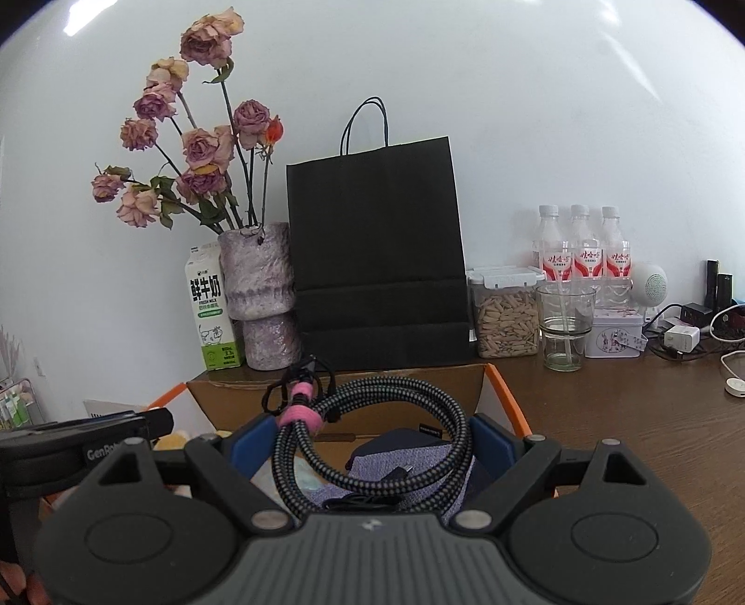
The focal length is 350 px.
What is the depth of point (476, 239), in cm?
55.1
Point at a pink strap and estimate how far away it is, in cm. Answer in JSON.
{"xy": [296, 412], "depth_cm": 14.1}
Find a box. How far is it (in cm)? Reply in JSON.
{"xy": [221, 347], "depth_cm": 59.3}
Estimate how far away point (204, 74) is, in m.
0.526
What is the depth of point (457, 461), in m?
0.118
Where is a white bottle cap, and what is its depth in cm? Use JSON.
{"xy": [547, 209], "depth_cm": 47.9}
